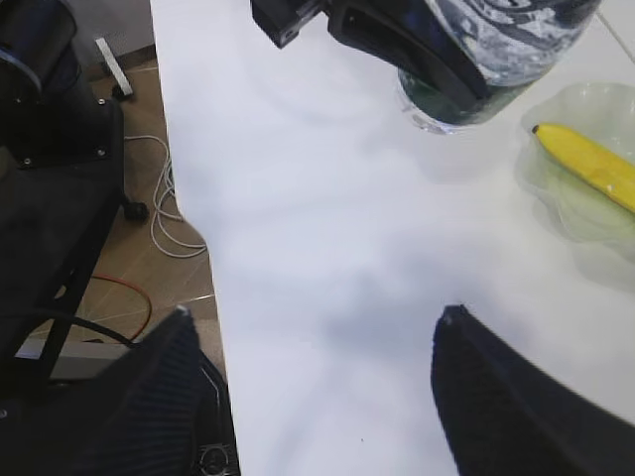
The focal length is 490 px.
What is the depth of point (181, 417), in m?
0.102
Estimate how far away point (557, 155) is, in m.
0.526
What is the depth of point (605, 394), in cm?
43.9
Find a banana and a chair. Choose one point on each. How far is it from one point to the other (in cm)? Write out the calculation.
Banana: pixel (585, 164), depth ~ 51.8 cm
Chair: pixel (50, 198), depth ~ 51.0 cm
Offset in the image plane ~ 56.2 cm
Depth offset = 51.8 - 51.0 = 0.8 cm
Straight-line distance = sqrt(offset in the image plane**2 + depth offset**2) = sqrt(56.2**2 + 0.8**2) = 56.2 cm
